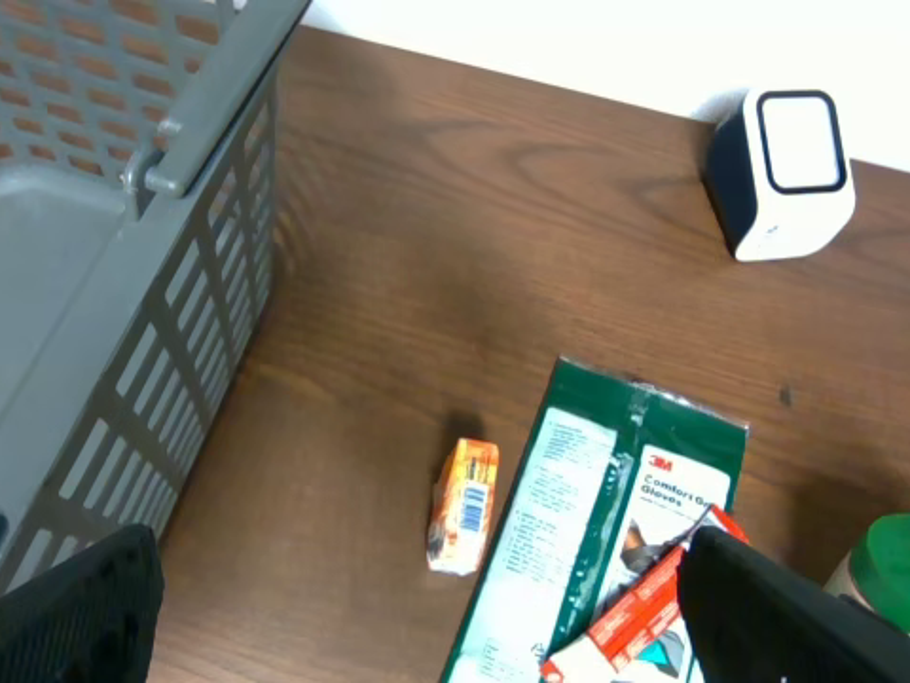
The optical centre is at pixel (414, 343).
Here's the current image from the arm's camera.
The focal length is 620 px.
camera frame (x right, y down, z forward): where is the orange snack packet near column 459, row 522 relative to the fingertip point, in cm? -> 2.7, 7.0, 26.0
